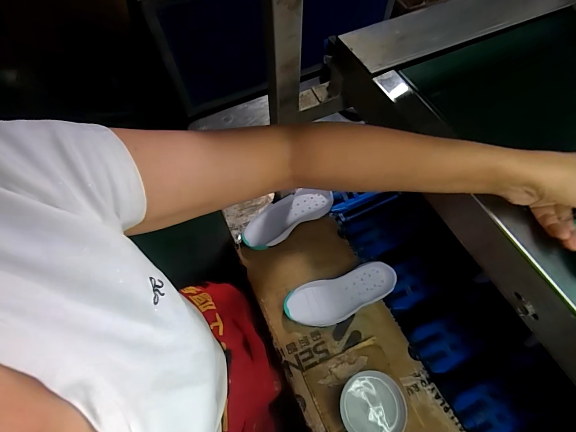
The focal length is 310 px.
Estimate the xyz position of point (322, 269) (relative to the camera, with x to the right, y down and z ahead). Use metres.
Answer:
(0.079, 0.123, 0.704)

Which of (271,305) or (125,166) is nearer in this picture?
(125,166)

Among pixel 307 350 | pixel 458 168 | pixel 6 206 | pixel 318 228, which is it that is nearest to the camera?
pixel 6 206

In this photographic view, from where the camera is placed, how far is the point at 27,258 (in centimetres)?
16.7

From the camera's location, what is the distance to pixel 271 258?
724 mm

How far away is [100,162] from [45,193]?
0.04 meters

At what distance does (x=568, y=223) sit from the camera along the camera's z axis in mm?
291

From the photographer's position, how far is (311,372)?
60.1cm

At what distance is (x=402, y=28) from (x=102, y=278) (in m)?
0.51

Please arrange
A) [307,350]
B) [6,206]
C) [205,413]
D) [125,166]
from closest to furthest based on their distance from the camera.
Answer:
[6,206]
[125,166]
[205,413]
[307,350]

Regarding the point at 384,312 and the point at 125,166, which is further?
the point at 384,312

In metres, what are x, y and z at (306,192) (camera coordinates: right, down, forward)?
(0.046, -0.059, 0.768)

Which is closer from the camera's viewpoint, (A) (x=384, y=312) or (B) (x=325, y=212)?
(A) (x=384, y=312)

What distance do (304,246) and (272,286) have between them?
0.399 feet

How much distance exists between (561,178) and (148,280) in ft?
1.12

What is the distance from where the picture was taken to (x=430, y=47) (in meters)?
0.46

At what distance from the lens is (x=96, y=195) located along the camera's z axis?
0.19 m

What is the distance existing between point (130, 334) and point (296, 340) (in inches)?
18.93

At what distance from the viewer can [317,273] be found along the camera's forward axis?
2.299ft

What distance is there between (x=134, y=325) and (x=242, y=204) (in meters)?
0.59

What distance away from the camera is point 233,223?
0.77 metres

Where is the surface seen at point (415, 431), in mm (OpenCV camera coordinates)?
(233, 393, 558)

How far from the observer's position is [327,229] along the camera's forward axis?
741mm
